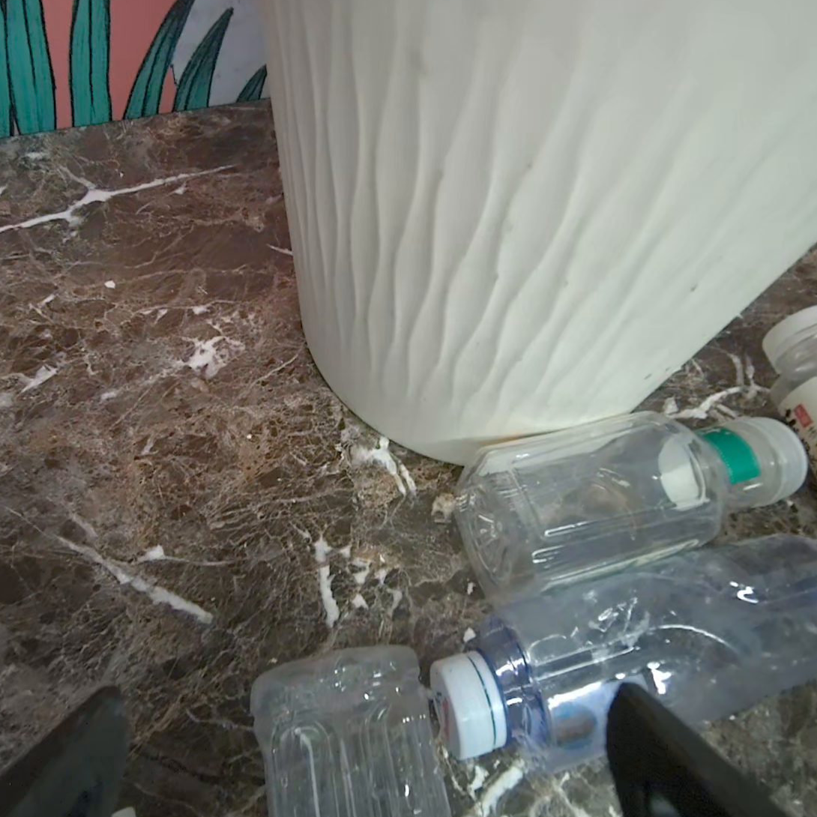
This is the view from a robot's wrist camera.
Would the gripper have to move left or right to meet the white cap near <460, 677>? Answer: right
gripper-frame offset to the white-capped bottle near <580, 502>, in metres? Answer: 0.090 m right / 0.031 m down / 0.107 m forward
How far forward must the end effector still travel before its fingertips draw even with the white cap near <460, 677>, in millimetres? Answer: 64 mm
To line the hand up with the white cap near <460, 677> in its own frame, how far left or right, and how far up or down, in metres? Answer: 0.037 m right / 0.073 m down
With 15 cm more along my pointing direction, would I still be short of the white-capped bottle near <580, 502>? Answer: no
